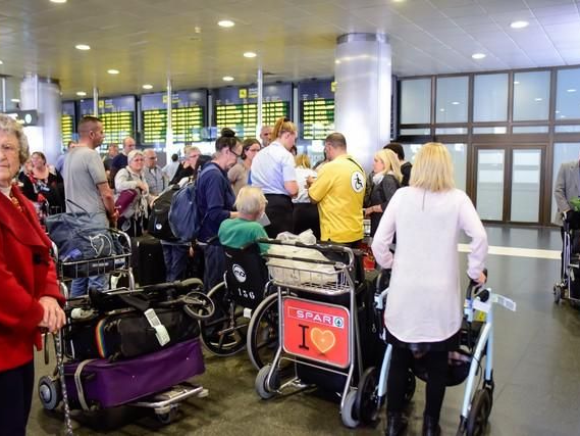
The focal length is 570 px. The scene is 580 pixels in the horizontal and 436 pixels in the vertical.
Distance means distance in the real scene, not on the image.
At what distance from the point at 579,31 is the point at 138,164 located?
6736 millimetres

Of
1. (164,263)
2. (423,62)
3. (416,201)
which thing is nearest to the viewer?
(416,201)

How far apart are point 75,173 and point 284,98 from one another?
30.6 ft

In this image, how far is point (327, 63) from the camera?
429 inches

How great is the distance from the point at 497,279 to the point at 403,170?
202 cm

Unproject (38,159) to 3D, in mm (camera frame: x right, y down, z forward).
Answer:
(-3092, -714, 6946)

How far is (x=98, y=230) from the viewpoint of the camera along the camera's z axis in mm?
3444

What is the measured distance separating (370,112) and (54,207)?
4747 mm

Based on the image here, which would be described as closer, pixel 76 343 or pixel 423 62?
pixel 76 343

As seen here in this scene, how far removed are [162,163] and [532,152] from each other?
8.60 m

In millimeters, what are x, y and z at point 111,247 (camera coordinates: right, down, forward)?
(-1087, 180, 3450)

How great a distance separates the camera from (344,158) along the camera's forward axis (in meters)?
4.35

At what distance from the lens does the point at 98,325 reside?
2.79m

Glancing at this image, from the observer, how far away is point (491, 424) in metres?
3.04

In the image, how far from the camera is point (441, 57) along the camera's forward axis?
10.5 m

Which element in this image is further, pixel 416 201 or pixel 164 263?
pixel 164 263

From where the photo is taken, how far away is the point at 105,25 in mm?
7838

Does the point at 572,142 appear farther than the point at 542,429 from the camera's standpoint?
Yes

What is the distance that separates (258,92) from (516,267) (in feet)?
22.7

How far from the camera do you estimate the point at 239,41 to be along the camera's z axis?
8.94 m

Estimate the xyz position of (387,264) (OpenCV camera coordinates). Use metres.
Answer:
(0.48, 0.23, 2.79)

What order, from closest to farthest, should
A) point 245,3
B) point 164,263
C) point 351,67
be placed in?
1. point 164,263
2. point 245,3
3. point 351,67

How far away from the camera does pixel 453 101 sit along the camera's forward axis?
12.6 meters
